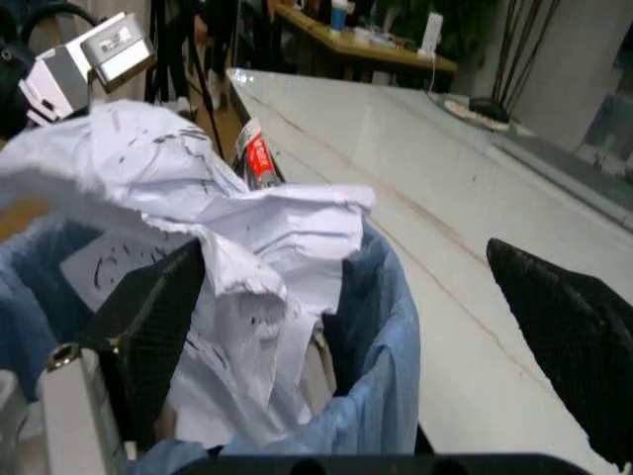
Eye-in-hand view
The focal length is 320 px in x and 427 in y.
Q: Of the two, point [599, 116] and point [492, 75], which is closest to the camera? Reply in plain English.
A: Point [599, 116], by the look of it.
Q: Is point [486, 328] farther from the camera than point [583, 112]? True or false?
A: false
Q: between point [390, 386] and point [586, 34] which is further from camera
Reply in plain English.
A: Probably point [586, 34].
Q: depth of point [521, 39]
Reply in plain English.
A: Roughly 7.3 ft from the viewpoint.
